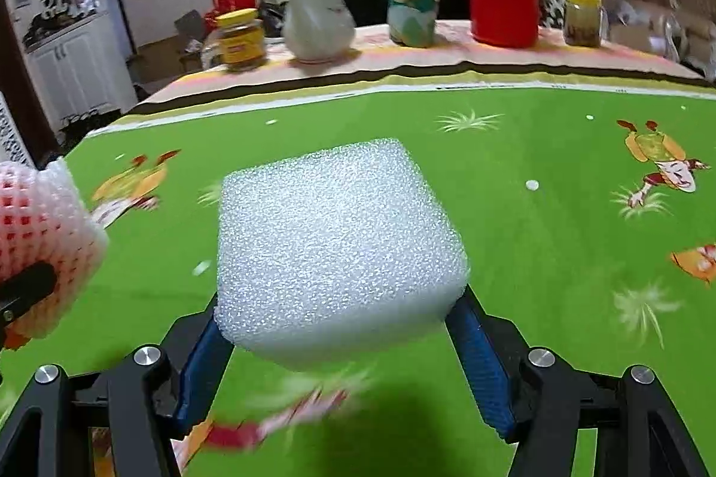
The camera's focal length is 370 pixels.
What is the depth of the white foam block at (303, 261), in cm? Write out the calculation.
Real span ≈ 6.7 cm
Opposite edges: (218, 282), (451, 225)
Apparent span = √((451 - 218)² + (282 - 225)²) = 240 px
Depth = focal length × real span / apparent span = 370 × 6.7 / 240 = 10.3 cm
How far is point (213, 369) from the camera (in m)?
0.08
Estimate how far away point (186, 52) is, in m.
3.46
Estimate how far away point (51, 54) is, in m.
2.24
